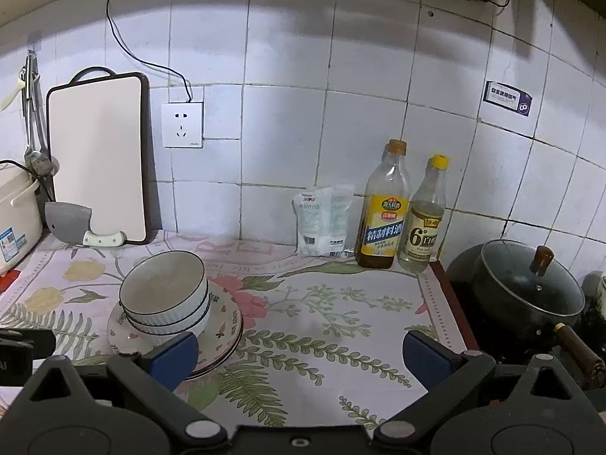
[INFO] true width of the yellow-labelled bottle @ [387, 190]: 8.2 centimeters.
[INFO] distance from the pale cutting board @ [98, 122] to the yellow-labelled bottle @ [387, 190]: 60.5 centimeters.
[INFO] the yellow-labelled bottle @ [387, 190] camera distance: 58.7 centimeters.
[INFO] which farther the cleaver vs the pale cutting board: The cleaver.
